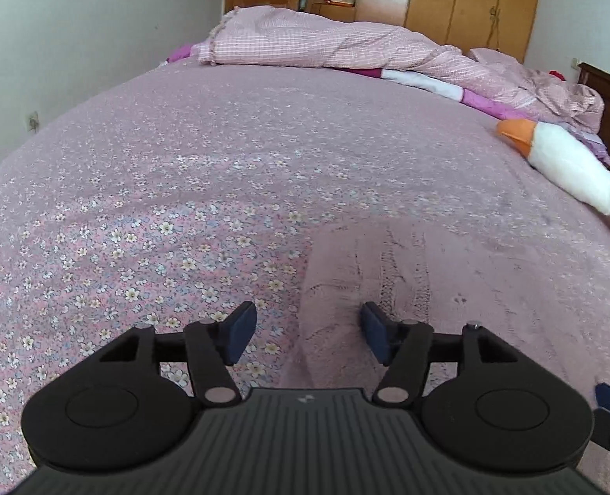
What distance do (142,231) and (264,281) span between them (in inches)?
4.86

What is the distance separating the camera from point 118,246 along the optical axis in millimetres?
221

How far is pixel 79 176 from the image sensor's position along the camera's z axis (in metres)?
0.285

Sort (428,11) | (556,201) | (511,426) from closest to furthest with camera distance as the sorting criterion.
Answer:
(511,426) → (556,201) → (428,11)

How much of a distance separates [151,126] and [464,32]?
274.7 centimetres

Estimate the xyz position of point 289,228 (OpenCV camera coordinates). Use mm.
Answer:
(-14, -17, 258)

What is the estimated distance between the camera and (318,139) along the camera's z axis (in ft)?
1.299

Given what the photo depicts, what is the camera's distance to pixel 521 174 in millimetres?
445

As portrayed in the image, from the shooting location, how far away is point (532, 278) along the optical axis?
0.248 m

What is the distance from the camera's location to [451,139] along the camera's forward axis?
495mm

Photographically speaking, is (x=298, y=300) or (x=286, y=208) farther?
(x=286, y=208)

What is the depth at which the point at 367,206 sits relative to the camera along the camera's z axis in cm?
29.8

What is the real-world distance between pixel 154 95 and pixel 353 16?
2.396m

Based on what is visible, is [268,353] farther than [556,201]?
No

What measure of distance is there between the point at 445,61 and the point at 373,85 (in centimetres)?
33.2

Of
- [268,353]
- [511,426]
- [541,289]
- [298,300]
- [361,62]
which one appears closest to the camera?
[511,426]

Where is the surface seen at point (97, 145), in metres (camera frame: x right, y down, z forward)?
(-0.316, -0.153, 0.340)

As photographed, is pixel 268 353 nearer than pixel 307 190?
Yes

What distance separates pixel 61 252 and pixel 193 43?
9.495ft

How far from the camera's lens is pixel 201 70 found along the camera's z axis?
0.660 m

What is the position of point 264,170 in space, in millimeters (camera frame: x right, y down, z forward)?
(-46, -87, 320)

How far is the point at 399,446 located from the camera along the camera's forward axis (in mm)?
44

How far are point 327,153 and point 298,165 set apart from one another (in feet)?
0.180
